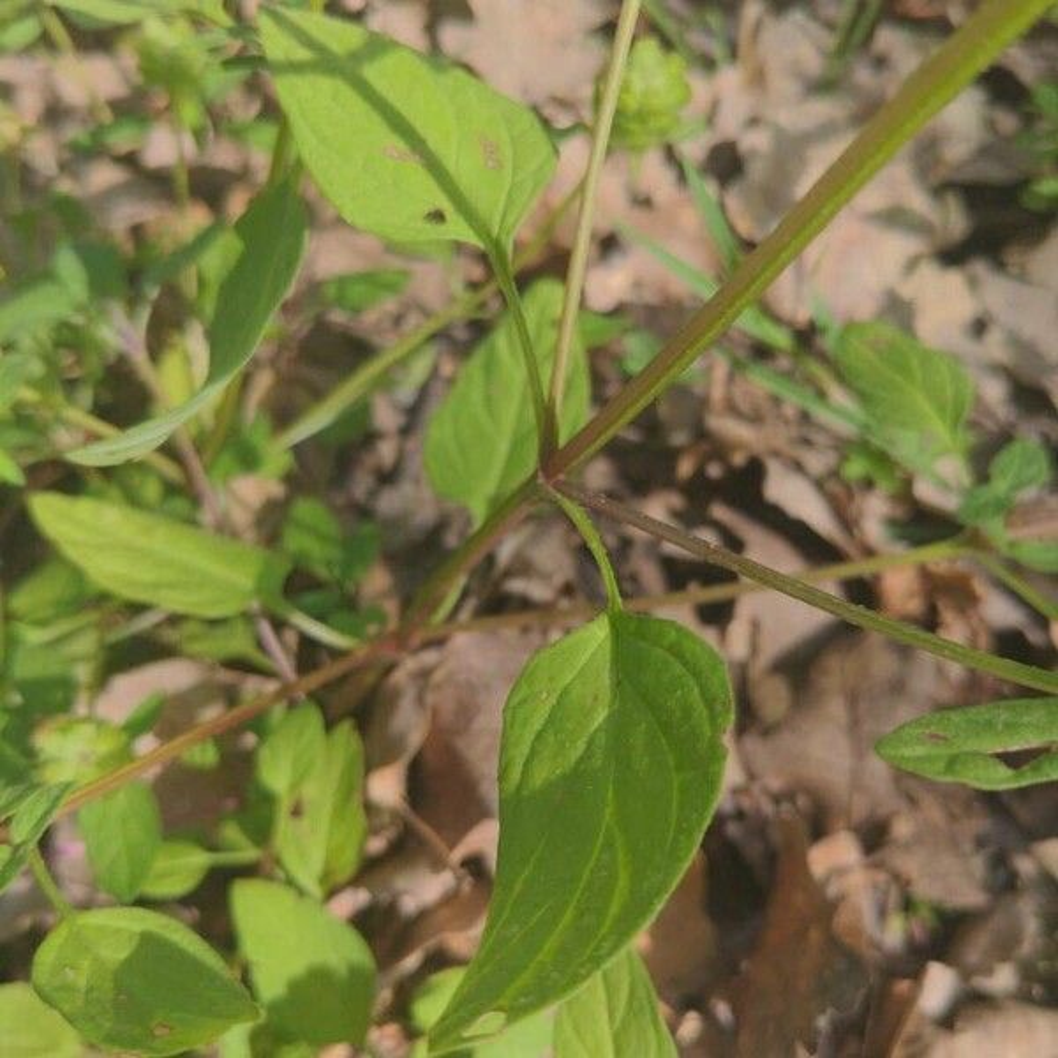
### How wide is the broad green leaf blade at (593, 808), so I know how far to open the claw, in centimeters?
About 2.1 cm, judging by the image.

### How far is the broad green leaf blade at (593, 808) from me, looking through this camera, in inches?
It's roughly 7.2 in from the lens.

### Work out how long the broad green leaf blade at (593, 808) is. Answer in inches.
That's around 1.9 in.

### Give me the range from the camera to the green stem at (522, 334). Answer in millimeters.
About 210 mm.

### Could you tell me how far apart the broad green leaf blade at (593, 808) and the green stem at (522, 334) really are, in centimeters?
5.9 cm or so.

